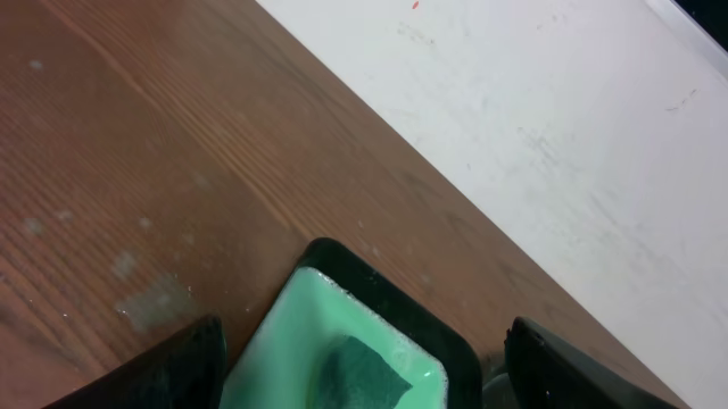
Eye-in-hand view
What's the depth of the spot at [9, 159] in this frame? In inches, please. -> Approximately 9.3 inches.
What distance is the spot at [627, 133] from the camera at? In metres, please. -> Around 0.520 metres.
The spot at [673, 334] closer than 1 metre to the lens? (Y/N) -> Y
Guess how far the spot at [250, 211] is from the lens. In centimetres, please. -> About 32.9 centimetres from the camera.
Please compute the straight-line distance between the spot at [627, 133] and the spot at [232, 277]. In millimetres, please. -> My estimate is 553 millimetres.
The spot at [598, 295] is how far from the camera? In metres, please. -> Approximately 0.631 metres.
